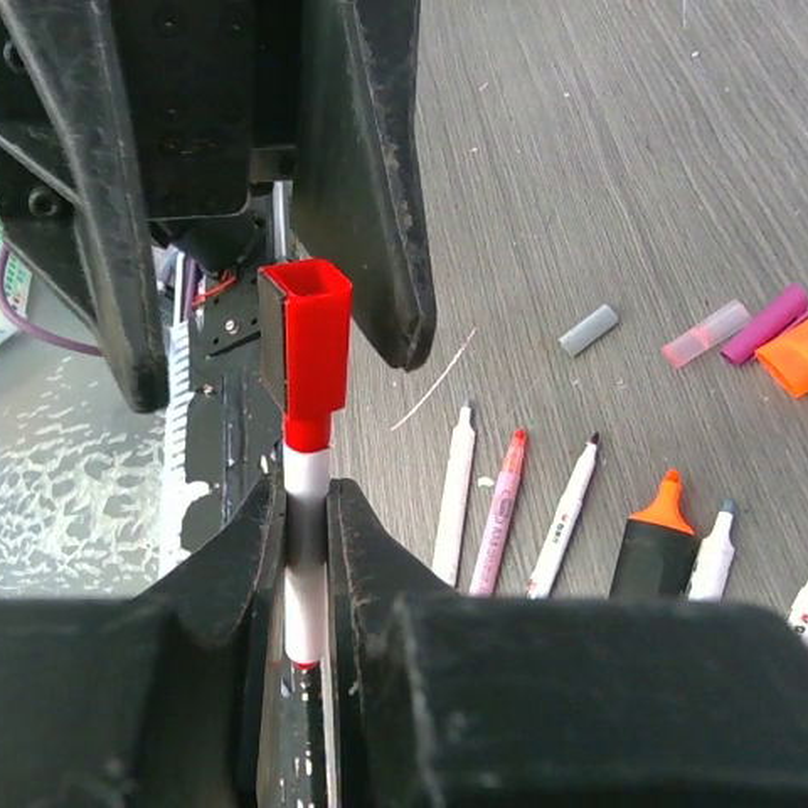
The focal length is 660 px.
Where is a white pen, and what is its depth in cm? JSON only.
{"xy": [552, 551], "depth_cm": 31.5}
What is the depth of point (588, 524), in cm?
31.9
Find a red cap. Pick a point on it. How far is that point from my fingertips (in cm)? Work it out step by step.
Where the fingertips would meet: pixel (307, 490), depth ≈ 14.9 cm
Red cap: pixel (305, 295), depth ≈ 10.6 cm
Forward = object depth - fingertip depth = 10.6 - 14.9 = -4.3 cm
Right of the fingertips ≈ 0.0 cm
Down from the fingertips ≈ -3.6 cm
Distance = √(forward² + right² + down²) = √((-4.3)² + 0.0² + (-3.6)²) = 5.6 cm
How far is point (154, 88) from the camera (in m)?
0.150
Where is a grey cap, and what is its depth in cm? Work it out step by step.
Pixel: (601, 320)
Edge pixels: (564, 349), (613, 311)
Size in the image = √((613 - 564)² + (349 - 311)²) = 62 px
Physical size ≈ 3.1 cm
Distance from the camera = focal length × physical size / size in the image = 660 × 3.1 / 62 = 33.0 cm
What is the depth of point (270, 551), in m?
0.099
